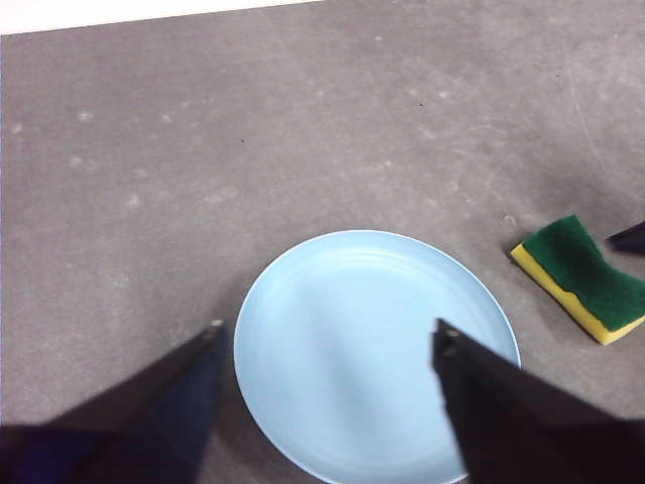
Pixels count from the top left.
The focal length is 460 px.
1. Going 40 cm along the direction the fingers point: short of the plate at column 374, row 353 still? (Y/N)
N
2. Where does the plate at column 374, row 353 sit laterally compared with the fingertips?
3.3 cm right, more or less.
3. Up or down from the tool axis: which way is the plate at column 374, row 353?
Move the gripper down.
